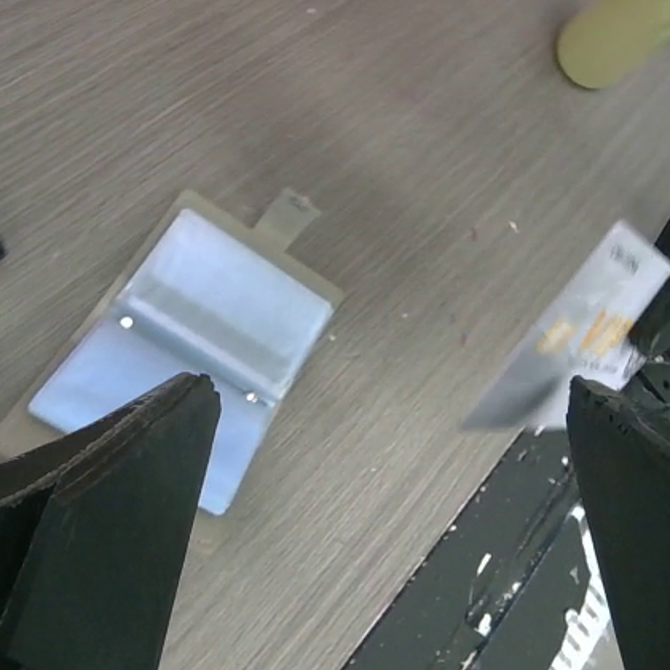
the thin whitish credit card lateral offset from jaws	46 mm to the right.
